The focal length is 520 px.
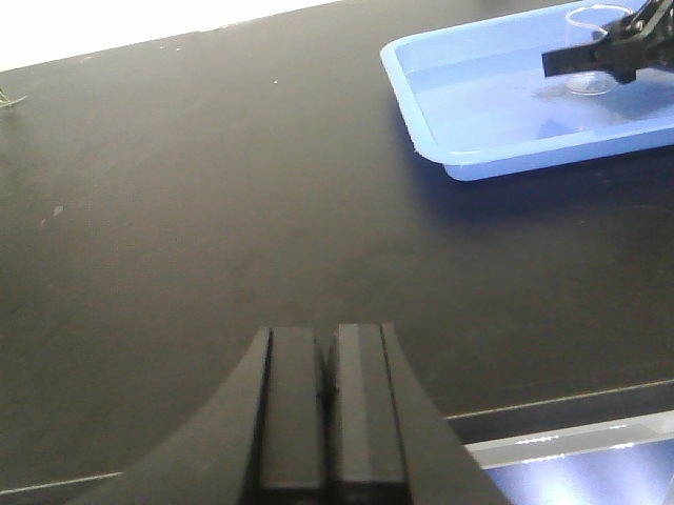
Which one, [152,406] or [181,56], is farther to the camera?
[181,56]

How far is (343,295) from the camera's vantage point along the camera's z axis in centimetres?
30.7

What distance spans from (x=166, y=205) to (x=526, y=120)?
0.298 metres

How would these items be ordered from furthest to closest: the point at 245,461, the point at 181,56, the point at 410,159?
the point at 181,56
the point at 410,159
the point at 245,461

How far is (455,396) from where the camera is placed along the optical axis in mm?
243

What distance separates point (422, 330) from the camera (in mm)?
276

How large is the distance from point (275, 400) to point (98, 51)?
89.5cm

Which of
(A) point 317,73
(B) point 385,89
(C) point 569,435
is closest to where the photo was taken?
(C) point 569,435

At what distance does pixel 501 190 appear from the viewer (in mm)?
354

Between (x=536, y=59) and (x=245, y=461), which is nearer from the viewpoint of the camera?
(x=245, y=461)

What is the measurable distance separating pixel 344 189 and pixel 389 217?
0.168 ft

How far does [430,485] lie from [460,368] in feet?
0.649

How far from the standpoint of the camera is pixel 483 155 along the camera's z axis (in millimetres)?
340

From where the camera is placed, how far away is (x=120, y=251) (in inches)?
15.17

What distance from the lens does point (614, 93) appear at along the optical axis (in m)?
0.427

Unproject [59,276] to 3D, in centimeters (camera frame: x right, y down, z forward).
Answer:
(-19.1, 3.3, 37.6)

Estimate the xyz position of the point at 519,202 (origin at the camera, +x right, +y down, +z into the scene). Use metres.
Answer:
(0.127, -0.018, 0.342)

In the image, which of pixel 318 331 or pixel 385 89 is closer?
pixel 318 331

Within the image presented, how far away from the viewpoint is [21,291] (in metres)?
0.370

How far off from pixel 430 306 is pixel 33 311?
26.1 cm

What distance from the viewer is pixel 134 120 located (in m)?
0.581

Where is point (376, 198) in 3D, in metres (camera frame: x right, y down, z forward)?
(0.037, -0.023, 0.376)

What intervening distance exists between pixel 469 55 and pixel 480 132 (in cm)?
14.9
